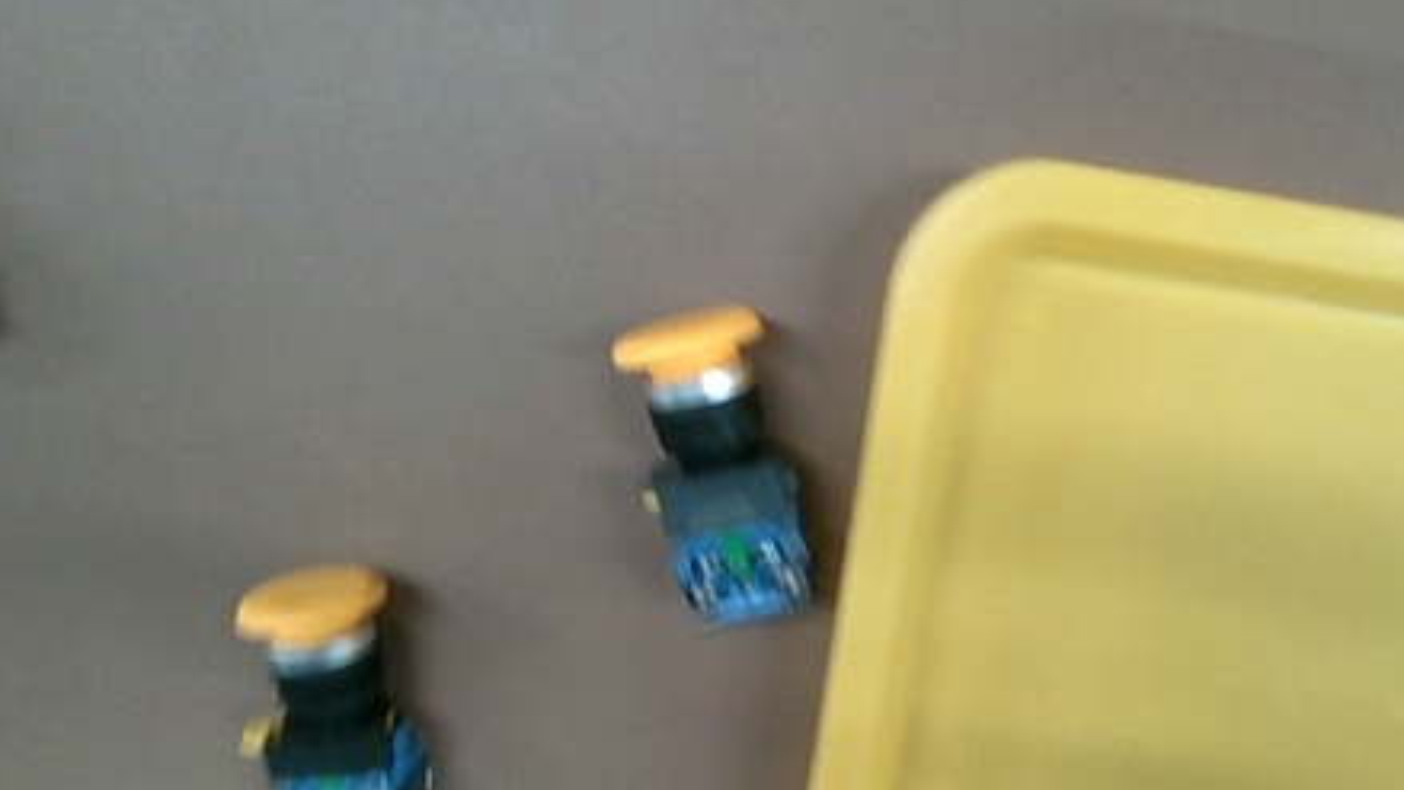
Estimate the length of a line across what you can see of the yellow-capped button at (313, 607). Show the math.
Actual size ~ 3.7 cm
Endpoints: (238, 607), (378, 607)
Size in pixels = 378 - 238 = 140 px
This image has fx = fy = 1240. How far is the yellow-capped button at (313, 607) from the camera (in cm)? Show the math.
Distance = focal length * actual size / size in pixels = 1240 * 3.7 / 140 = 32.8 cm
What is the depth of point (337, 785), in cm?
33.9
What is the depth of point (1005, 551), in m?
0.344
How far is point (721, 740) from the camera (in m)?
0.364
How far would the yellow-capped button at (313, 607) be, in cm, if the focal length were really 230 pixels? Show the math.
Distance = focal length * actual size / size in pixels = 230 * 3.7 / 140 = 6.1 cm
